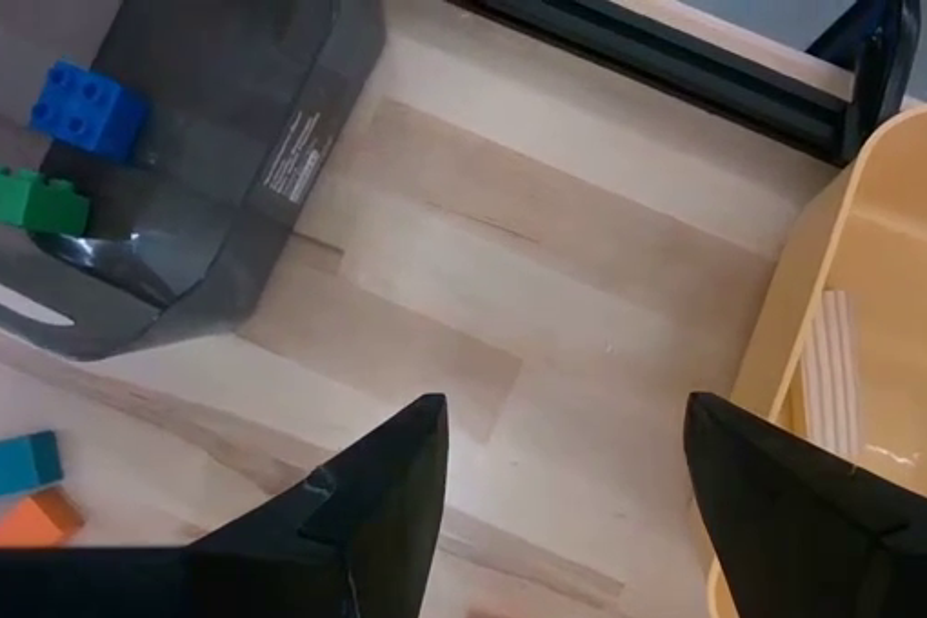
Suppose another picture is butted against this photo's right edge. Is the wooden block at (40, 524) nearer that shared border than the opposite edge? No
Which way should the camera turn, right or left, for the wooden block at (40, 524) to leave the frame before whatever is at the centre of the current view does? Right
